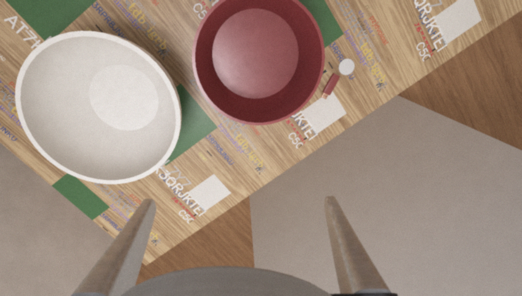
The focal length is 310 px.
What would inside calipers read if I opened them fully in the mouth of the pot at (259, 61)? 5 inches.
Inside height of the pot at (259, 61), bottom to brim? 3 inches.
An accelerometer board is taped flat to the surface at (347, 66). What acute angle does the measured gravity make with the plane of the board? 90°.
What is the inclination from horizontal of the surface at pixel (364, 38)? 0°.
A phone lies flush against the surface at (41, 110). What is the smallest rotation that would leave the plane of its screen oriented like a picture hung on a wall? 17°.
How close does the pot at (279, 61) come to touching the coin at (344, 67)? 2 inches.
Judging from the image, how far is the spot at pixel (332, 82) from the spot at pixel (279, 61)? 3 inches.
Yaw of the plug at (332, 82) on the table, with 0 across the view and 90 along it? 64°.
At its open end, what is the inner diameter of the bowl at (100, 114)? 6 inches.
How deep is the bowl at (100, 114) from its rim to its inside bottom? 3 inches.
